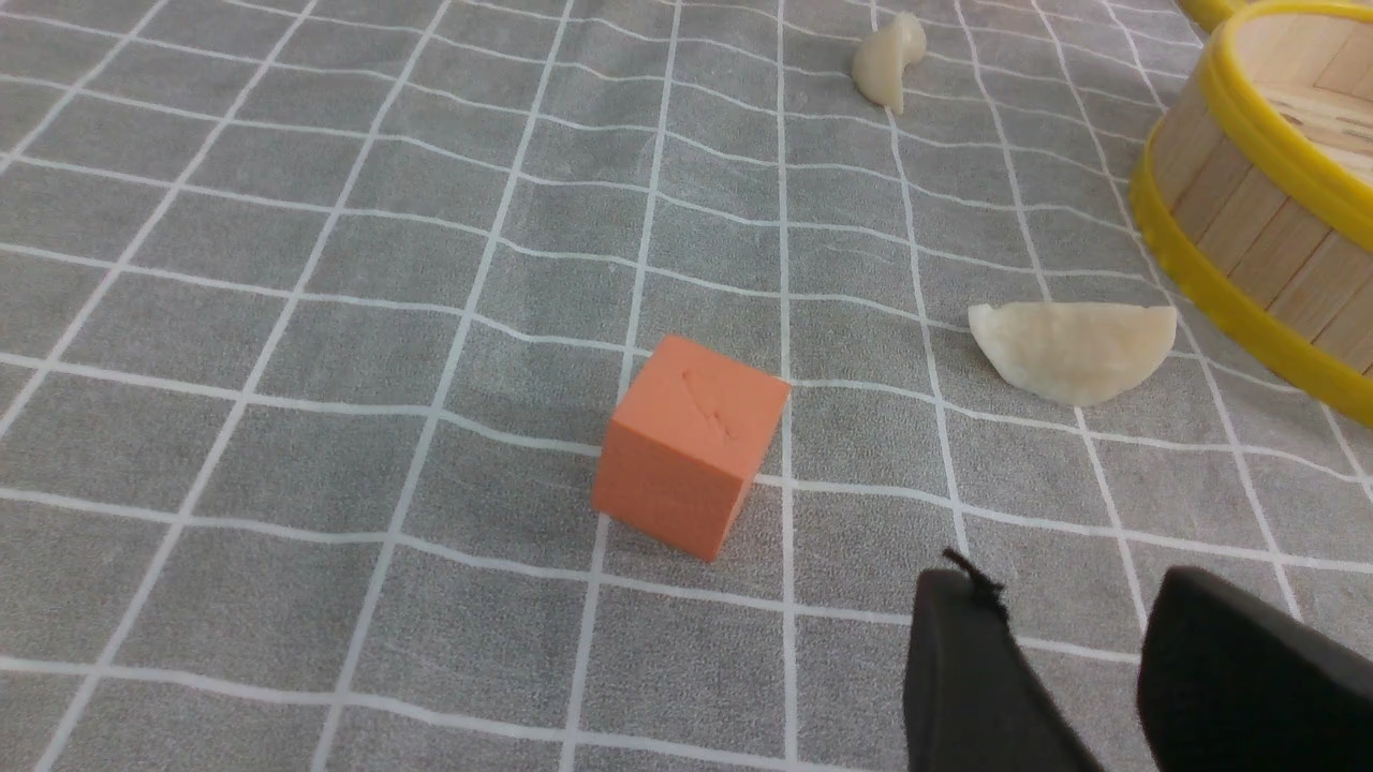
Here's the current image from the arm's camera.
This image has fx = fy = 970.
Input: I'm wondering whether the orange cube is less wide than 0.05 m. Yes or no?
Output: Yes
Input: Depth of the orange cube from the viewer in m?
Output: 0.220 m
